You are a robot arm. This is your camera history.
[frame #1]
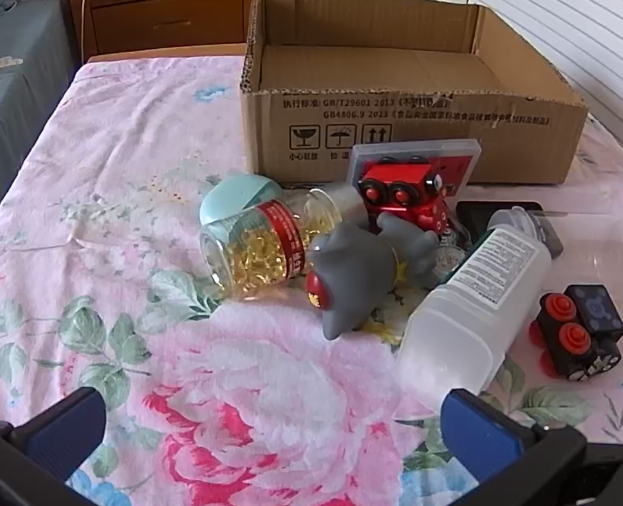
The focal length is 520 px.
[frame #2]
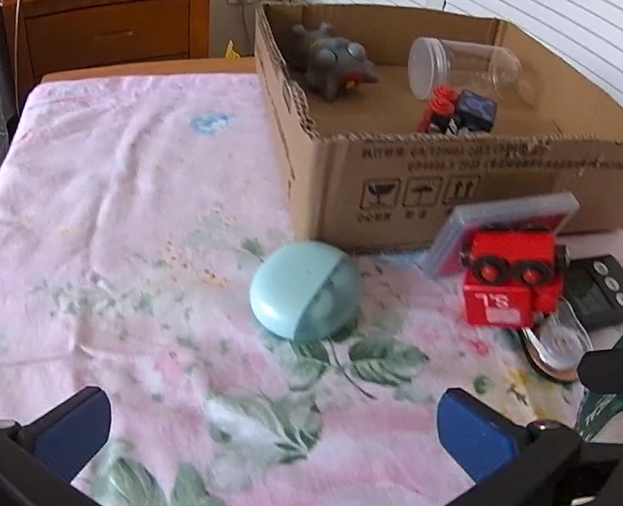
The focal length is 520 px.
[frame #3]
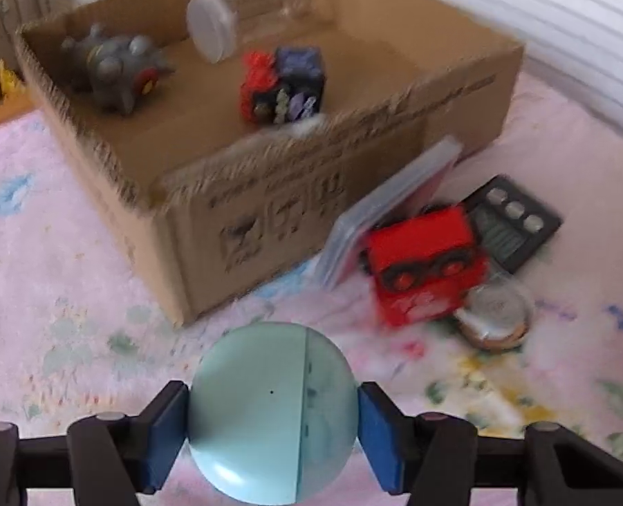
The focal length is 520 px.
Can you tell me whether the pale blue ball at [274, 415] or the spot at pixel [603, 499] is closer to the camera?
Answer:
the spot at pixel [603, 499]
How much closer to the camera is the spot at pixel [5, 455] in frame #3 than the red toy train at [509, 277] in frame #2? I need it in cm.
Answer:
16.0 cm
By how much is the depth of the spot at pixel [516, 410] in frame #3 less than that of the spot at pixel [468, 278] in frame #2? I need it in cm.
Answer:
3.9 cm
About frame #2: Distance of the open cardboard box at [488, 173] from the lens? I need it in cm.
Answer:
26.9 cm
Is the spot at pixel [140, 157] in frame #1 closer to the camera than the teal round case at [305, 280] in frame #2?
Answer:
no
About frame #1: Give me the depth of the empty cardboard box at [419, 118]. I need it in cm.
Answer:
33.2 cm
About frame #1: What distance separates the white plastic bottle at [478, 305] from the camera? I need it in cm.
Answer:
21.3 cm
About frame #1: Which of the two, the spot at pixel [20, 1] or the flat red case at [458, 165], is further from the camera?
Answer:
the spot at pixel [20, 1]
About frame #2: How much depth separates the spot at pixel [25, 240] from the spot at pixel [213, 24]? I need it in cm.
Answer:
122.5 cm
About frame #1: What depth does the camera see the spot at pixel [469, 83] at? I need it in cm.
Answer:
47.5 cm
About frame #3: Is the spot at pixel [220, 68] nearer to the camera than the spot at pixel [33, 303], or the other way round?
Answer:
the spot at pixel [33, 303]
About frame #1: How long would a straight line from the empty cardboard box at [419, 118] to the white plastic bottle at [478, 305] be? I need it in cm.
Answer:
16.3 cm
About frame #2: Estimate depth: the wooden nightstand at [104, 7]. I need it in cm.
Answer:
97.0 cm
